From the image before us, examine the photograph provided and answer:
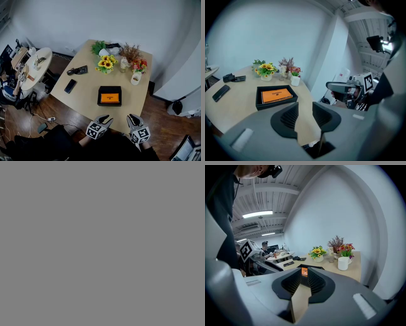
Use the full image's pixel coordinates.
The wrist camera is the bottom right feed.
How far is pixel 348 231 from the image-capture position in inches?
22.94

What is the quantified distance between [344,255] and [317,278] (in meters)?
0.476

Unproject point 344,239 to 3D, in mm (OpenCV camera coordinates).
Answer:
(666, -97, 663)

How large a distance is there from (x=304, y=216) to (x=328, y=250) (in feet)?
4.491

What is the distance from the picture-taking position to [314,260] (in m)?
0.646

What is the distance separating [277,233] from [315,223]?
4832 mm

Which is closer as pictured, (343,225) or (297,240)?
(343,225)

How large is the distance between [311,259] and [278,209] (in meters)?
2.947

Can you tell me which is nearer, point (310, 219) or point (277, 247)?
point (310, 219)

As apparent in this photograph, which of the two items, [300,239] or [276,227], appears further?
[276,227]

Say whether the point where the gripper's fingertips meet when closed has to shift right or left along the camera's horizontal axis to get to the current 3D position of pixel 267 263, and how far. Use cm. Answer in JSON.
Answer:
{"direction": "left", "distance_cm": 16.5}

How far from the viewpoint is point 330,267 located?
0.398 m

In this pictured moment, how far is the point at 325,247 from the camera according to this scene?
1.037 m

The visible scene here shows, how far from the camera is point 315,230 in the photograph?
117.5 cm

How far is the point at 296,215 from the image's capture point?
5.887 ft

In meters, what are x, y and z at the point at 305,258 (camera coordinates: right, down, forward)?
(0.003, 0.238, 0.798)

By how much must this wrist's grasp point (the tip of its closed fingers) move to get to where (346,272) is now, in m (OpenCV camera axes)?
(0.322, 0.159, 0.159)

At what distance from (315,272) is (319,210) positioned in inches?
48.43

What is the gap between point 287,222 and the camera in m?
2.965

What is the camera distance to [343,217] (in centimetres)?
58.7

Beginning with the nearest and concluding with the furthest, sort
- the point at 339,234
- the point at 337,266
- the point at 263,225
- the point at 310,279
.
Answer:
the point at 310,279 → the point at 337,266 → the point at 339,234 → the point at 263,225

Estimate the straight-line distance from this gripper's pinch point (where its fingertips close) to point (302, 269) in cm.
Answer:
26.8

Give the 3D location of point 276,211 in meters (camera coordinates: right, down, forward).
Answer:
(-1.660, -1.891, 2.134)

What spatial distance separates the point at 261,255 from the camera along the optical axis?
6.33 inches

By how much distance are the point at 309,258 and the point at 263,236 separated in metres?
5.410

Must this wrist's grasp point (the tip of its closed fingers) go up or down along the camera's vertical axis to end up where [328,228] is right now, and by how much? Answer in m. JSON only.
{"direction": "up", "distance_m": 0.373}

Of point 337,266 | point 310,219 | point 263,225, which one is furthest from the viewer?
point 263,225
